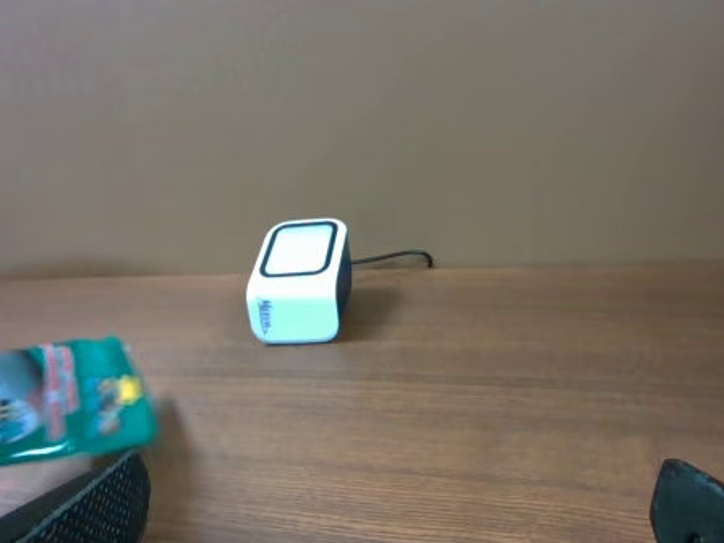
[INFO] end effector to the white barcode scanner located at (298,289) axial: 37.8 cm.
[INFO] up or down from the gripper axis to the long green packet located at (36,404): Down.
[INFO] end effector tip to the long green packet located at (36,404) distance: 31.8 cm.
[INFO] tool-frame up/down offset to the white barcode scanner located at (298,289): 13.4 cm down.
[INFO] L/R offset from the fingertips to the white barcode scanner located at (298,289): 9.8 cm to the left.
